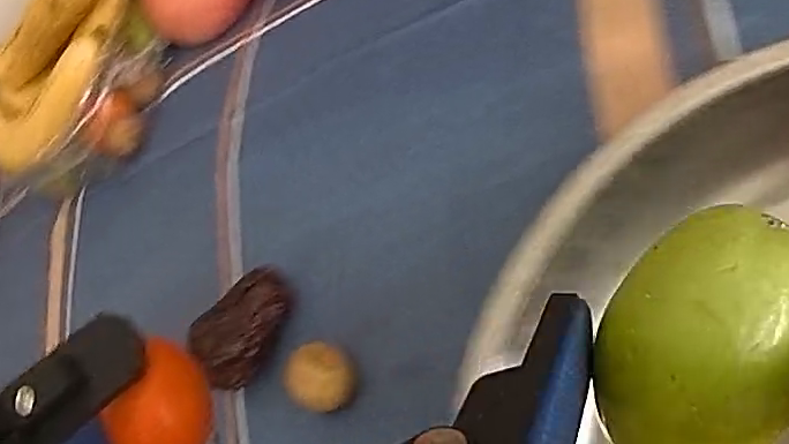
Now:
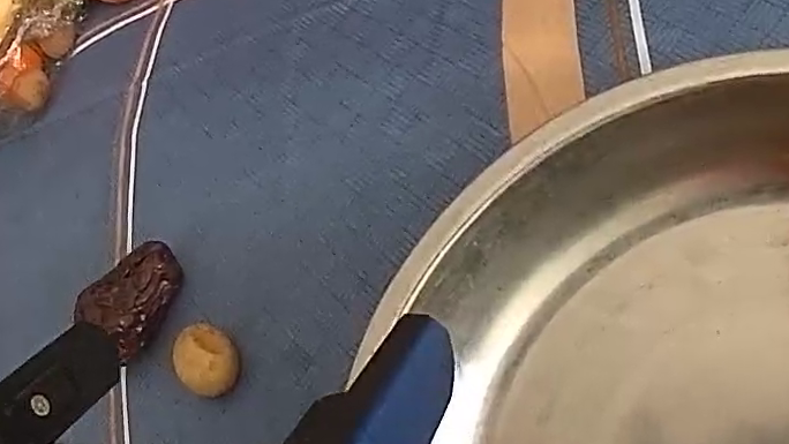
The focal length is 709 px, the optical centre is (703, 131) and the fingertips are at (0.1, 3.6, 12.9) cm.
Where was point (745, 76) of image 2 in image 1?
out of view
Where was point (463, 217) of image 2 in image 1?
[563, 216]
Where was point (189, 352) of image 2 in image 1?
[304, 371]
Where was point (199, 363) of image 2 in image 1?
[315, 381]
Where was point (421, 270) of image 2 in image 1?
[525, 271]
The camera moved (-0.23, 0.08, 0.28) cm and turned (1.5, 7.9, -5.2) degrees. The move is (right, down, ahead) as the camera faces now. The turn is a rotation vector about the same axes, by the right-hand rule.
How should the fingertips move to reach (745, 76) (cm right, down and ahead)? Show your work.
In image 1: out of view, so can't triangulate
Depth ≈ 18.8 cm
Right of the camera = (x − centre x) × depth / focal length = (745 − 703) × 18.8 / 709 = 1.1 cm
Down from the camera = (y − centre y) × depth / focal length = (76 − 131) × 18.8 / 709 = -1.5 cm
Offset = (right, down, depth) − fingertips = (1.1, -1.5, 18.8) − (0.1, 3.6, 12.9) = (1.0, -5.1, 5.9) cm
If I closed now, would that point be between the fingertips? no
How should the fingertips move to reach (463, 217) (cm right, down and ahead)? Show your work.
In image 1: (563, 216)
Lens distortion: too large to triangulate
Depth ≈ 18.0 cm
Right of the camera ≈ -6.4 cm
Down from the camera ≈ 2.3 cm
Offset = (right, down, depth) − fingertips = (-6.4, 2.3, 18.0) − (0.1, 3.6, 12.9) = (-6.5, -1.3, 5.1) cm
If I closed now, would that point be between the fingertips? no
